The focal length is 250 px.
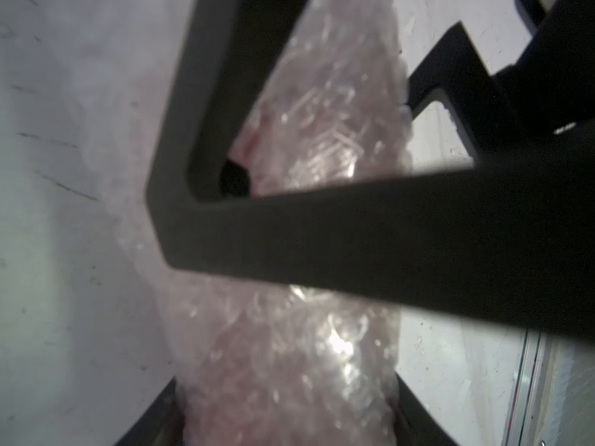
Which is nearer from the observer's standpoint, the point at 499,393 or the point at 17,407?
the point at 17,407

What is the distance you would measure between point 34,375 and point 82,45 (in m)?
0.10

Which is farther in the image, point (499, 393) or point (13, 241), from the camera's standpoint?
point (499, 393)

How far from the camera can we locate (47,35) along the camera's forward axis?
0.222 feet

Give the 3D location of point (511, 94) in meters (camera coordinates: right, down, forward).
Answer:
(0.074, -0.042, 0.088)

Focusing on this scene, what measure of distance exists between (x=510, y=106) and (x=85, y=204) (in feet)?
0.47

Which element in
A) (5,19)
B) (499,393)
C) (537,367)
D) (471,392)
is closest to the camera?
(5,19)

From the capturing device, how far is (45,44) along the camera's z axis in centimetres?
6.8

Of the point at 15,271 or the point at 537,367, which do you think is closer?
the point at 15,271

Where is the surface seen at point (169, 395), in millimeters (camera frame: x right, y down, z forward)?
(-36, 45, 70)

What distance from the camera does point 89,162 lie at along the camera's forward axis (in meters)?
0.08

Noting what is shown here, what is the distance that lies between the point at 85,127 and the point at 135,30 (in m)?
0.03

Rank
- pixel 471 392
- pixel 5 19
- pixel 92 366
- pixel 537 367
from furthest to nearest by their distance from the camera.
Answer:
pixel 537 367 > pixel 471 392 > pixel 92 366 > pixel 5 19

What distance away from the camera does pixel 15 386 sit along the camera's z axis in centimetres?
7.6

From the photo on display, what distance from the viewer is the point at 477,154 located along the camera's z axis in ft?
0.30

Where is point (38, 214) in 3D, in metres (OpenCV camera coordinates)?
(-0.078, -0.002, 0.073)

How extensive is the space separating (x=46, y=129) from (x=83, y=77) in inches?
0.70

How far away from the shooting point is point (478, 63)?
0.09 metres

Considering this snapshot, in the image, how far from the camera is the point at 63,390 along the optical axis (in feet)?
0.27

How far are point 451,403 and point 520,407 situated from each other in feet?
0.45

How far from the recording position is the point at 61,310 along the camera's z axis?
3.10 inches

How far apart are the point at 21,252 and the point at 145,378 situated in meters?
0.06

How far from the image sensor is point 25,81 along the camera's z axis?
0.07 m
